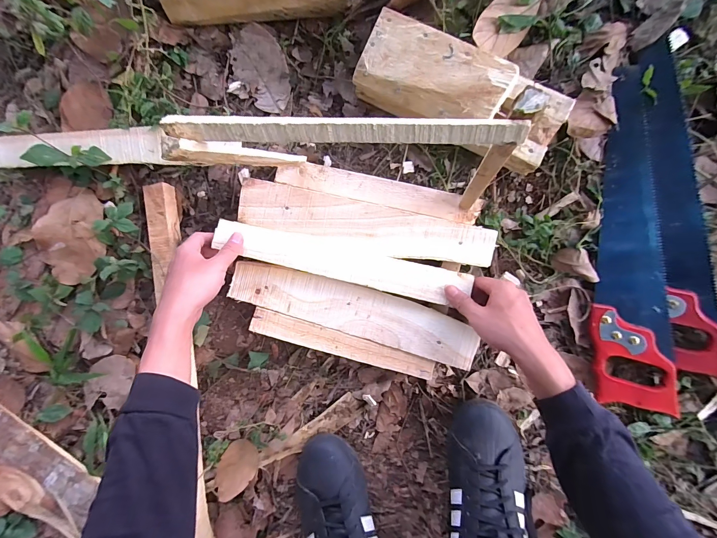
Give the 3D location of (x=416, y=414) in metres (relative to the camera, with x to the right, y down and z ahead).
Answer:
(0.085, 0.214, 0.483)

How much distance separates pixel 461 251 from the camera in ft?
1.440

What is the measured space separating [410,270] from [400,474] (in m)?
0.301

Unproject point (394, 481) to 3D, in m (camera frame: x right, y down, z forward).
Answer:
(0.053, 0.311, 0.481)

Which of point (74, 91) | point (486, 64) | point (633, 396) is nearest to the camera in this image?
point (486, 64)

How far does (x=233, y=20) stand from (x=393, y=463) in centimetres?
68.6

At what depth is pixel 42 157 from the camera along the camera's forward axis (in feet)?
1.416

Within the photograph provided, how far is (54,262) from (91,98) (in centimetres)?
24.3

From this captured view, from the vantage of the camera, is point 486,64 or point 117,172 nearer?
point 486,64

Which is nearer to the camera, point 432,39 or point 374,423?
point 432,39

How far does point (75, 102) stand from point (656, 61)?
0.803 m

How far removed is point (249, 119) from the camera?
229mm

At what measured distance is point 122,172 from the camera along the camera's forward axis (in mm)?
487

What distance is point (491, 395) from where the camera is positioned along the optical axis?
0.468 meters

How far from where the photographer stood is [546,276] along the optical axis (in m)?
0.465

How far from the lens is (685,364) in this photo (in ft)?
1.431

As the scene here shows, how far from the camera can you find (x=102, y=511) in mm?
266

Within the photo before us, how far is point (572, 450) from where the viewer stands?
0.997 feet

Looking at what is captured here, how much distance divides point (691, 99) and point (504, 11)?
0.269m

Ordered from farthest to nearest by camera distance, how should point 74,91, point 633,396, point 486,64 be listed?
point 74,91 → point 633,396 → point 486,64

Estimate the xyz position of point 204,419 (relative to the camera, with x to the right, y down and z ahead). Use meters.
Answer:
(-0.231, 0.226, 0.492)

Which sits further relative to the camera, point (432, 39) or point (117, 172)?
point (117, 172)

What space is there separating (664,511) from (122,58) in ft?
2.636
